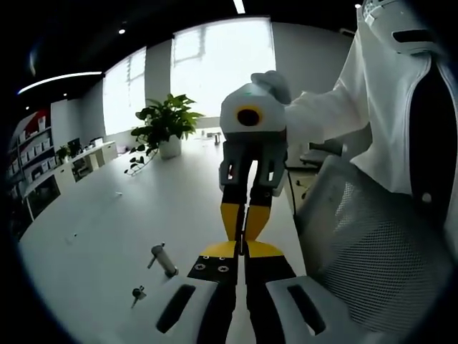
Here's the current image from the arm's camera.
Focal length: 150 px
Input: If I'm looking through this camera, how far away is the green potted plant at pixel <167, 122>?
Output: 70.4 centimetres
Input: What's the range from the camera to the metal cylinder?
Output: 17.4 centimetres
